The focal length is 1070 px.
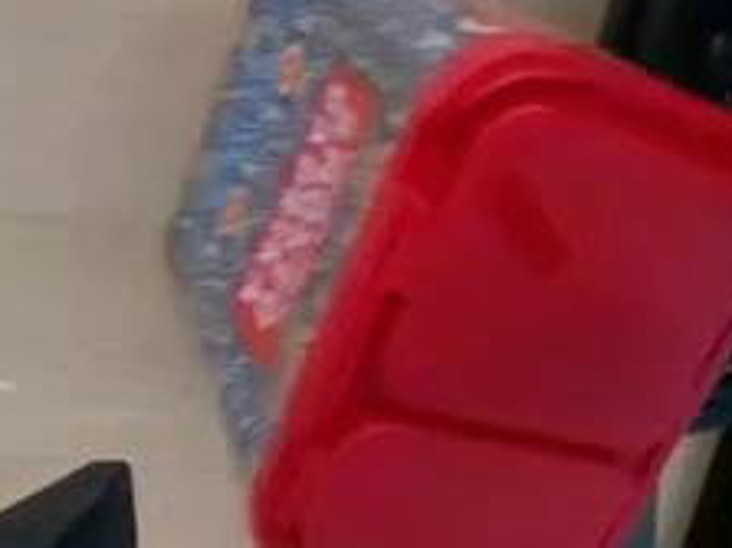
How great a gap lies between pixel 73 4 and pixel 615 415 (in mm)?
103

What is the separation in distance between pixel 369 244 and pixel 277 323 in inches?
0.89

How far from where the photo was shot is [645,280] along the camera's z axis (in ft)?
0.37

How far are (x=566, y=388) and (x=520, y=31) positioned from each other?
0.126ft

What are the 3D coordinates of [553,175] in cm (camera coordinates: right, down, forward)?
(1.8, -1.0, 10.5)

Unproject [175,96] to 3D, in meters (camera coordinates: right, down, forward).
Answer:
(-0.031, -0.029, 0.175)

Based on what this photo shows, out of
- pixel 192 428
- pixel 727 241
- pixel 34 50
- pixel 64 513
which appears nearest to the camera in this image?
pixel 64 513

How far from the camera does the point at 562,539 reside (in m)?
0.13

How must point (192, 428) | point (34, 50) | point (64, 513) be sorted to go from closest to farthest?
point (64, 513) → point (34, 50) → point (192, 428)

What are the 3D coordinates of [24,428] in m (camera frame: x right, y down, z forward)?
(-0.062, 0.028, 0.195)

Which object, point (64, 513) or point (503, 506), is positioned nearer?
point (64, 513)

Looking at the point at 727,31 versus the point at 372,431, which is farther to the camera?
the point at 727,31

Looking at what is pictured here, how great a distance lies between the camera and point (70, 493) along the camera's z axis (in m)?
0.09

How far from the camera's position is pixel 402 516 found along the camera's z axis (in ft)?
0.39

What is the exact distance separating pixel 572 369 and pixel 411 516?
0.03 meters

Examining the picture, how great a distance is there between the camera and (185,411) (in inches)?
7.92

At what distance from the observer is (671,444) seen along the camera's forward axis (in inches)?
4.93

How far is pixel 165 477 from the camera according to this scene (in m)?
0.21

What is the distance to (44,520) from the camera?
3.40 inches

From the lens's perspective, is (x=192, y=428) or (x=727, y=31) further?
(x=192, y=428)

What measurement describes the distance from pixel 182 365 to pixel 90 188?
0.124 ft

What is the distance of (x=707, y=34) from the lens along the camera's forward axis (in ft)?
0.56
